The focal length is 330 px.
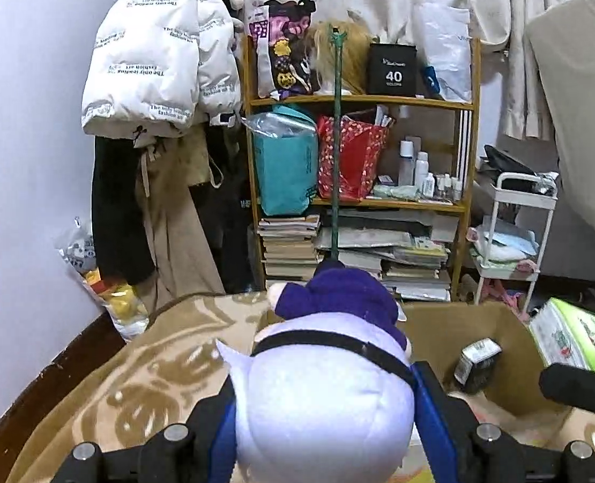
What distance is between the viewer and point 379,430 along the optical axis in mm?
83

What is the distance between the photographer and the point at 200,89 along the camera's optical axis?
0.808 m

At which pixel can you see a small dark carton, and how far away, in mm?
(477,362), 263 mm

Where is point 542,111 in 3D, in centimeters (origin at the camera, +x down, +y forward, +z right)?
(-47.2, 81.8, 79.1)

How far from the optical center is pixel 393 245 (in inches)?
41.08

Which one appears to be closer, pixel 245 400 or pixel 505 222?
pixel 245 400

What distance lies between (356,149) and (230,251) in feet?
1.782

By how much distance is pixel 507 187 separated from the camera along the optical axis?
73.9 cm

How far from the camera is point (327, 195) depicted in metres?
1.004

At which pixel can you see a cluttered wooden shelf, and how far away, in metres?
(363, 158), 0.942 metres

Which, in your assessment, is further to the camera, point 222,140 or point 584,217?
point 222,140

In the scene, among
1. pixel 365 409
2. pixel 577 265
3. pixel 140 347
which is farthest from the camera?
pixel 577 265

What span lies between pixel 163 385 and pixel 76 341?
2.946 feet

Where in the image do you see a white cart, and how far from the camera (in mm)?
(514, 233), 873 mm

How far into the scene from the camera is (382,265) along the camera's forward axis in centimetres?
110.1

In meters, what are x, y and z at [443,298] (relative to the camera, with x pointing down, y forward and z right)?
(0.186, 1.035, 0.495)

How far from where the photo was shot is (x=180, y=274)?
3.527 feet

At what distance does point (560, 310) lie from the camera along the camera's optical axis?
128 mm

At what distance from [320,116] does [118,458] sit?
0.995 metres

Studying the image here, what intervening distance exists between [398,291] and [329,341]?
3.411 feet
